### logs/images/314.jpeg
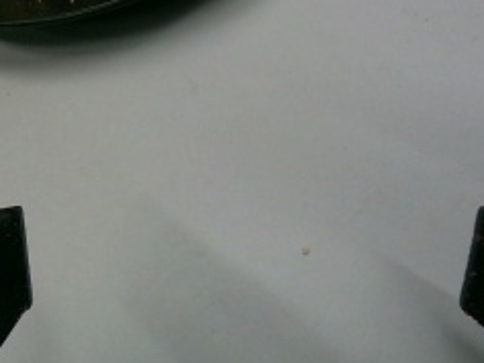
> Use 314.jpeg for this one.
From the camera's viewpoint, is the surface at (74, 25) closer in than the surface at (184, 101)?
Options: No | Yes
No
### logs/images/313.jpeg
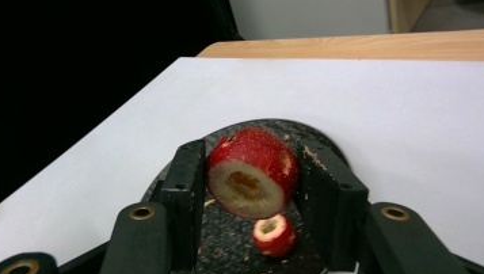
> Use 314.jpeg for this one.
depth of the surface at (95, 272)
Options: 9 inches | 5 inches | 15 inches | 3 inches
5 inches
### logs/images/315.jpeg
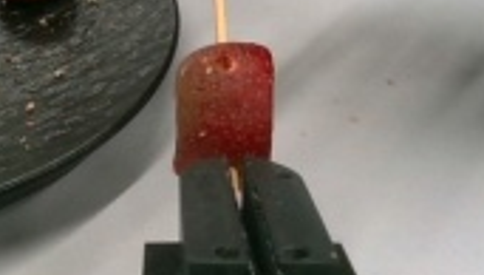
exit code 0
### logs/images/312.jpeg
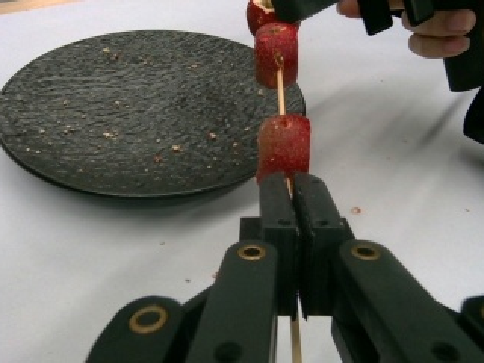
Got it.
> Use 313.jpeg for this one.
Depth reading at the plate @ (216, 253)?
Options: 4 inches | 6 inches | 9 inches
9 inches
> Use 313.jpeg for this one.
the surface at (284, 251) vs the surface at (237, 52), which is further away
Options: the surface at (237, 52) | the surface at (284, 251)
the surface at (237, 52)
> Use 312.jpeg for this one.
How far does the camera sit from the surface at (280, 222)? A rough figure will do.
3 inches.
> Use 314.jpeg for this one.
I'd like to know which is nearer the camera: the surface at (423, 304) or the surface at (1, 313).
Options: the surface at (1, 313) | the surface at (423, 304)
the surface at (1, 313)
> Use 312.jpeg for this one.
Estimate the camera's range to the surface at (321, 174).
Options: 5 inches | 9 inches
9 inches
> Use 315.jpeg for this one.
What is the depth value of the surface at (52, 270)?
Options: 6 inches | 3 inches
6 inches
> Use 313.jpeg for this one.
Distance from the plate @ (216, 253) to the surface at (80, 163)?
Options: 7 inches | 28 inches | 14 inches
14 inches
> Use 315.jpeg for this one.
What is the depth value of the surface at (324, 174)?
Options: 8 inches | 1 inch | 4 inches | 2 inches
8 inches
